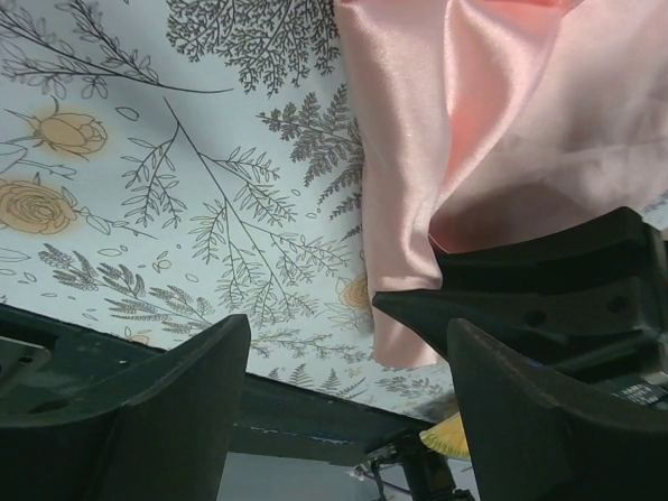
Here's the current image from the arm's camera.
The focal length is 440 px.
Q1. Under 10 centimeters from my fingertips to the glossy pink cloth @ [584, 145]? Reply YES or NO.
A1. NO

